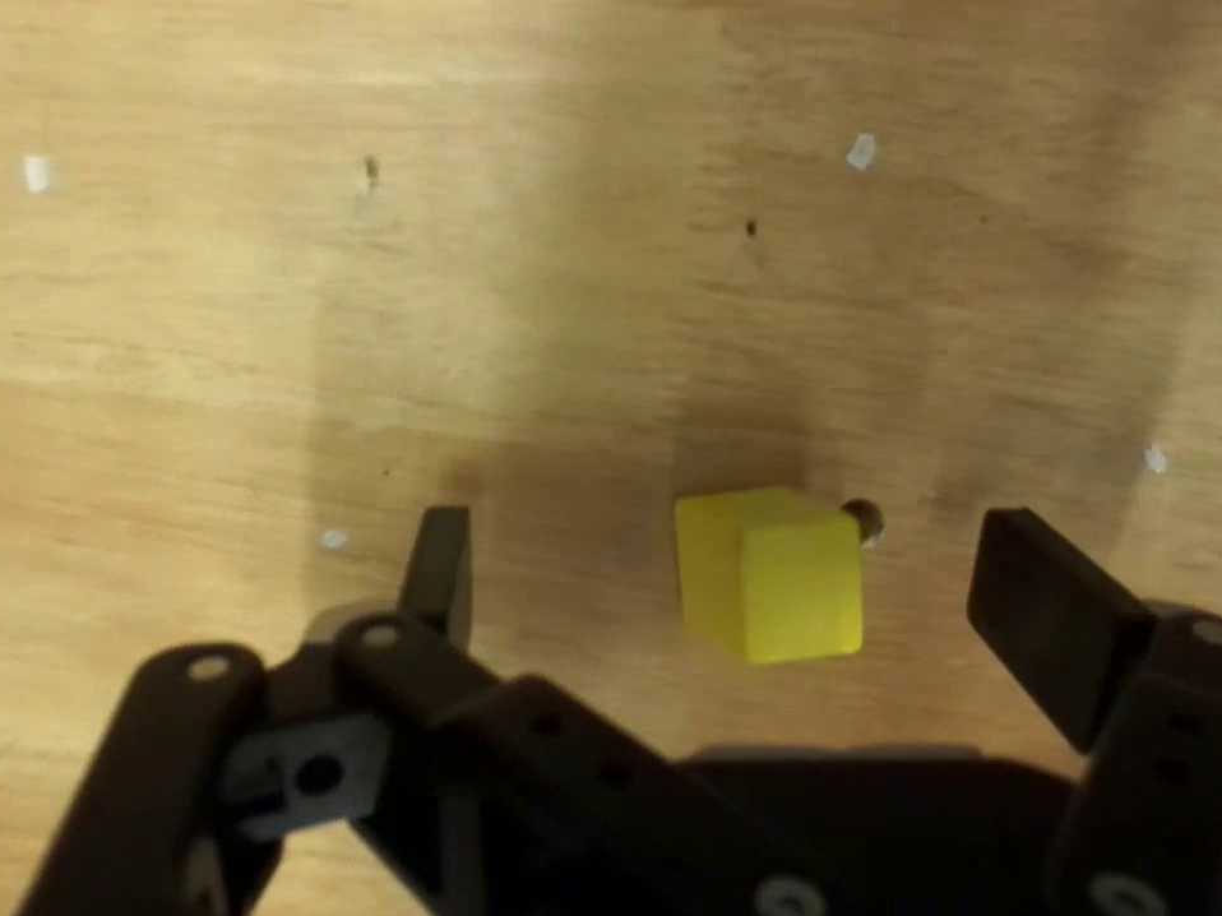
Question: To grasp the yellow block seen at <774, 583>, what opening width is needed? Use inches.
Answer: Maybe 1.4 in.

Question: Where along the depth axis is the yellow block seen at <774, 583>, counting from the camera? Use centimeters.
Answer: About 16.3 cm.

